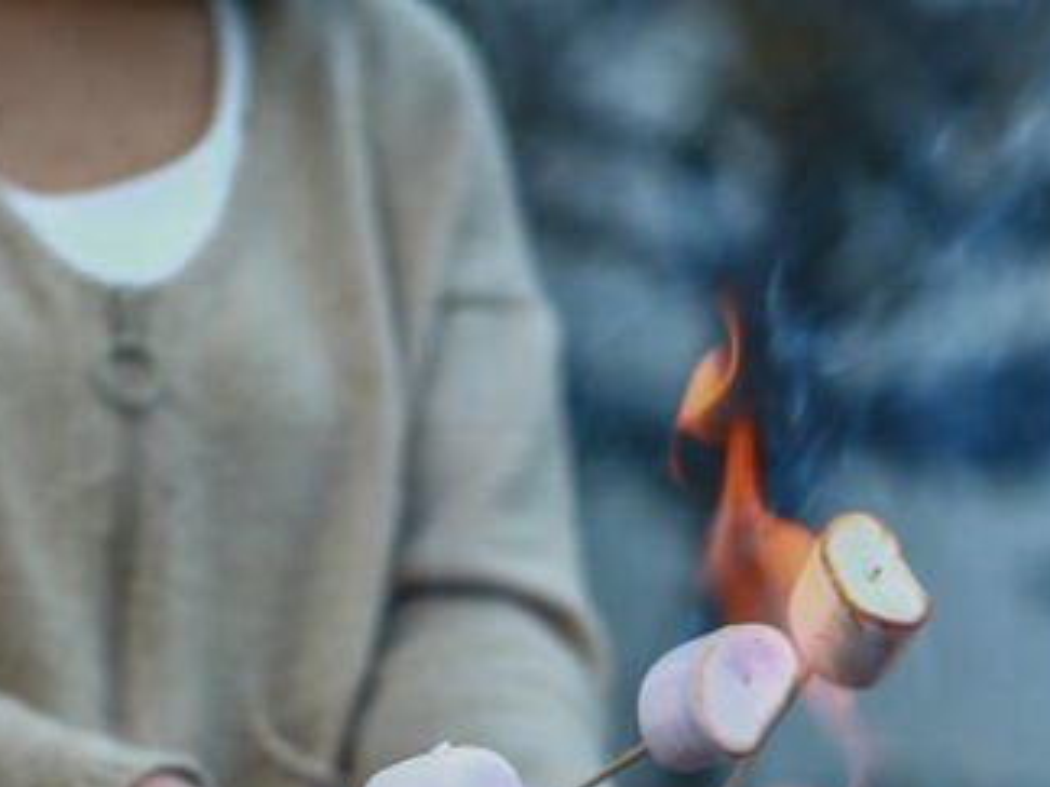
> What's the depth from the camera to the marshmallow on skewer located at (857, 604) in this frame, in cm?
Somewhere near 118.0 cm.
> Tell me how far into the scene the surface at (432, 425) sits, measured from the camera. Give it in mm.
That's 1689 mm.
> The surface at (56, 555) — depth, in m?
Maybe 1.566 m.
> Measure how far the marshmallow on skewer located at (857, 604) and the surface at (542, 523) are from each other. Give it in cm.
~53.0 cm
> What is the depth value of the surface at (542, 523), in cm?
It's 170.0 cm away.
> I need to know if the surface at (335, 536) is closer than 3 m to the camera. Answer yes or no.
yes
